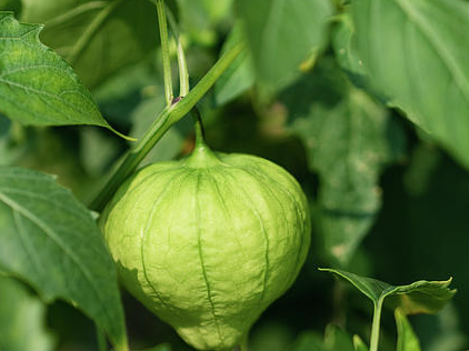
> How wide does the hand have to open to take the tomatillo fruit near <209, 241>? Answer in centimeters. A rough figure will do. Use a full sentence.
The estimated width of the tomatillo fruit near <209, 241> is 5 cm.
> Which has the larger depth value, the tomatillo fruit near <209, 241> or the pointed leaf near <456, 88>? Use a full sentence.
Of the tomatillo fruit near <209, 241> and the pointed leaf near <456, 88>, the camera is farther from the tomatillo fruit.
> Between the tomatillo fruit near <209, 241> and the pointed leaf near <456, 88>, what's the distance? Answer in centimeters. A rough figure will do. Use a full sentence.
distance from the tomatillo fruit near <209, 241> to the pointed leaf near <456, 88> is roughly 7 cm
